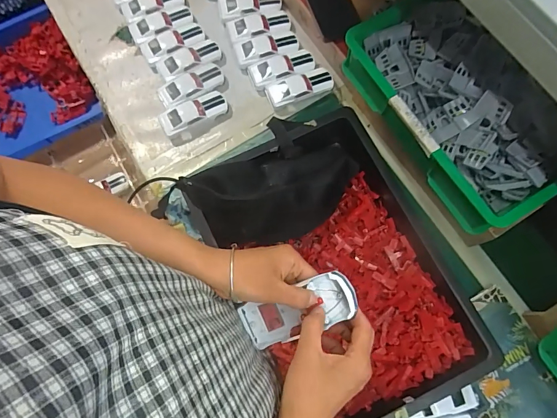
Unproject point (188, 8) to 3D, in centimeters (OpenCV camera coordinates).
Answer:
(-19.9, -44.2, 82.0)

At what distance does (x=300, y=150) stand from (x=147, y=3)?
525mm

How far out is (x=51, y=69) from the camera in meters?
1.067

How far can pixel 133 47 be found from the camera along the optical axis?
2.660ft

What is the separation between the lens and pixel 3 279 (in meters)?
0.163

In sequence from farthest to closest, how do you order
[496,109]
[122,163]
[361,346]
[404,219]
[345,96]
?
1. [122,163]
2. [345,96]
3. [404,219]
4. [496,109]
5. [361,346]

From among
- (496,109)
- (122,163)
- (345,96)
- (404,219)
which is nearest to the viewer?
(496,109)

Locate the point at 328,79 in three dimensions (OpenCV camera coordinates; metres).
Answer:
(0.098, -0.253, 0.726)

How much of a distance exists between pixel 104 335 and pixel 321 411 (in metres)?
0.229

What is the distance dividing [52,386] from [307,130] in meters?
0.545

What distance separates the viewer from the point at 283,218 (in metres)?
0.613

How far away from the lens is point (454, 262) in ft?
2.126

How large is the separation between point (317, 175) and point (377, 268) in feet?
0.580

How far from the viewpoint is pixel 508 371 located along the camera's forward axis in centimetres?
58.5

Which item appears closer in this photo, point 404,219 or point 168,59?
point 404,219

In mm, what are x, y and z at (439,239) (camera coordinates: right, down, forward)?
(285, 54, 659)

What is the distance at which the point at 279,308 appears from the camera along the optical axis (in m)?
0.426

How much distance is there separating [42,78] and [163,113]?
23.73 inches

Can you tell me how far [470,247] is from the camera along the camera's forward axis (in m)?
0.641

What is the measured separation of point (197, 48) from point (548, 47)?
623 millimetres

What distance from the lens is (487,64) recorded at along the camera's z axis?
19.98 inches

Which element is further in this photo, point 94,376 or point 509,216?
point 509,216

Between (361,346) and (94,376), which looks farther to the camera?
(361,346)
